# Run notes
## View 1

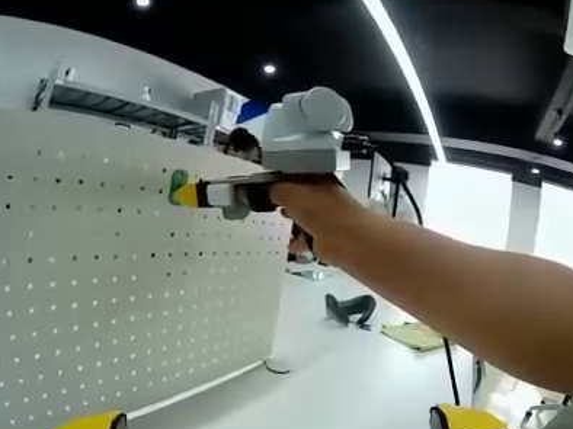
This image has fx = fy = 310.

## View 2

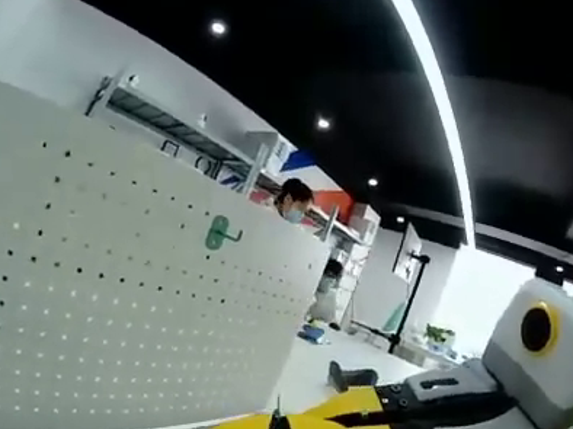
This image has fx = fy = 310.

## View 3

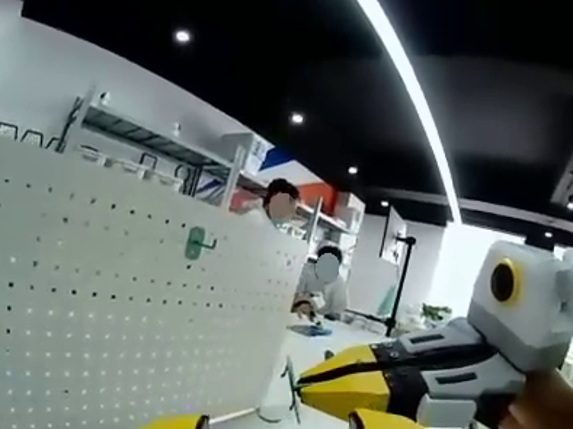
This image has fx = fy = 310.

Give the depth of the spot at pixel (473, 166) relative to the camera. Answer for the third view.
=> Approximately 3.58 m
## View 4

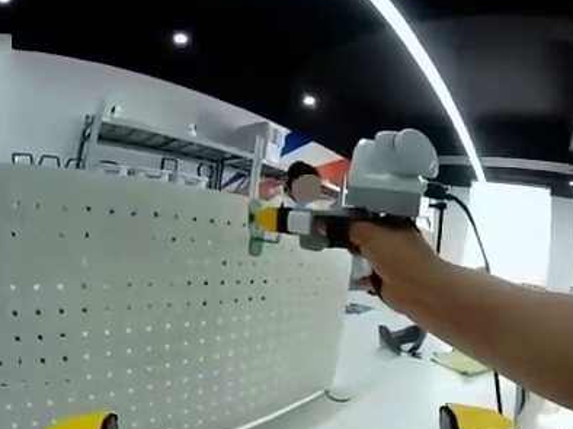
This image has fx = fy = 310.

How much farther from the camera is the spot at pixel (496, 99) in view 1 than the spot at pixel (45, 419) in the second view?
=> 2.73 m
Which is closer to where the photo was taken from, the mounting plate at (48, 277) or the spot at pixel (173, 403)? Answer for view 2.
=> The mounting plate at (48, 277)
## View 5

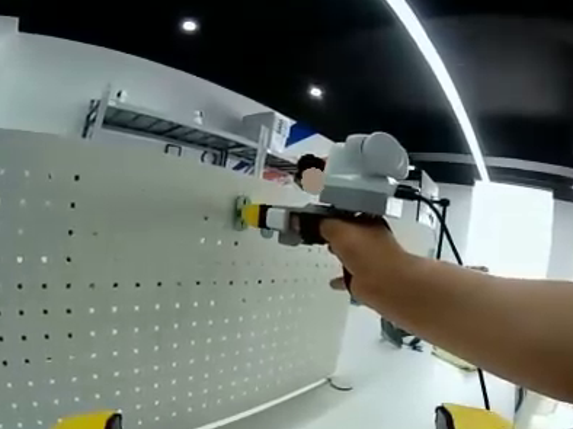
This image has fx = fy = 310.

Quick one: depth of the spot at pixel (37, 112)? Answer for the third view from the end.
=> Approximately 1.80 m
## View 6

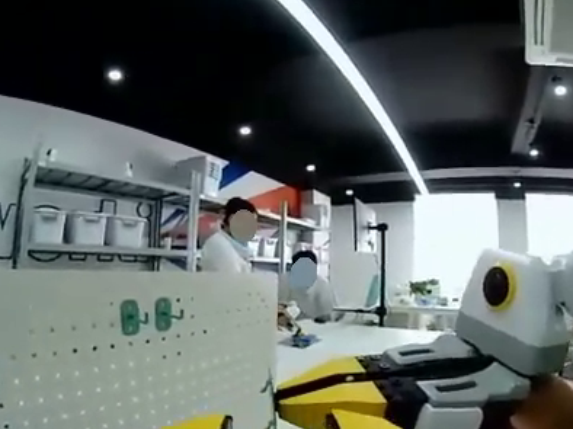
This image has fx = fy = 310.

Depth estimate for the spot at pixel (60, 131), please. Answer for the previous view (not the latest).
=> Approximately 1.97 m
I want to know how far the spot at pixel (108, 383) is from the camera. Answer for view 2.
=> Approximately 0.28 m
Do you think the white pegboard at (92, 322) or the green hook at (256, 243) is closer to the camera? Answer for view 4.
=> The white pegboard
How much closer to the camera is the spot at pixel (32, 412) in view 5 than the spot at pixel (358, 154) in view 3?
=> 4.31 m
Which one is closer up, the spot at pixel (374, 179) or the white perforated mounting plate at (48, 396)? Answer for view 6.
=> The white perforated mounting plate at (48, 396)
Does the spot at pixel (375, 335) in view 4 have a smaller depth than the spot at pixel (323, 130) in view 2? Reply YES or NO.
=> YES
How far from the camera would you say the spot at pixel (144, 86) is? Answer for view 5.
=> Approximately 2.53 m
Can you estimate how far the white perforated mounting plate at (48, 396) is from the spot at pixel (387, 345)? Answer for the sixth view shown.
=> Approximately 1.48 m
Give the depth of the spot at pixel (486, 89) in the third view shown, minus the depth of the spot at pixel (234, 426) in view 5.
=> 1.79 m
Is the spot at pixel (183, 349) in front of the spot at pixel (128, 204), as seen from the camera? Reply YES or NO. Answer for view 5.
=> NO
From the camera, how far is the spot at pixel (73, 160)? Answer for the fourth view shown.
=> Approximately 2.10 m
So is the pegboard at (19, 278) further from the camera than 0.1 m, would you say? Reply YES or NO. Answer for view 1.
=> YES
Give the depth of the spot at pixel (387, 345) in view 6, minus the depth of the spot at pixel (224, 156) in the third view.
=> -1.81 m
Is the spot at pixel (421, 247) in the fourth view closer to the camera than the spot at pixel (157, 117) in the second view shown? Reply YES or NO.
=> YES
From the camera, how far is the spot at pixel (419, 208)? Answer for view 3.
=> Approximately 5.55 m
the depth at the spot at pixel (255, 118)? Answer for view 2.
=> Approximately 3.53 m
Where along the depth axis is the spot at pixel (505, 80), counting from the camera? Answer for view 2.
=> Approximately 1.81 m
